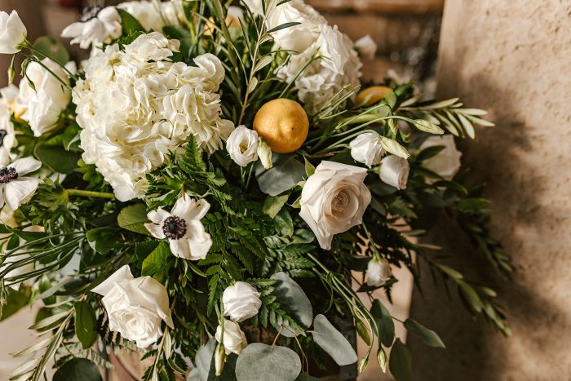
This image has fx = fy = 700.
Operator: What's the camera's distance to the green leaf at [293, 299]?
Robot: 743 mm, roughly.
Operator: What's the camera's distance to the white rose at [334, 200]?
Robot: 700 mm, roughly.
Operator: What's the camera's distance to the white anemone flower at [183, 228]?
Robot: 684 mm, roughly.
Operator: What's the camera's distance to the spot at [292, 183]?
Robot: 756 mm, roughly.
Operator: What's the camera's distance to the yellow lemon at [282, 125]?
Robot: 737 mm, roughly.
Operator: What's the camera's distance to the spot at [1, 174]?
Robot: 747 mm, roughly.
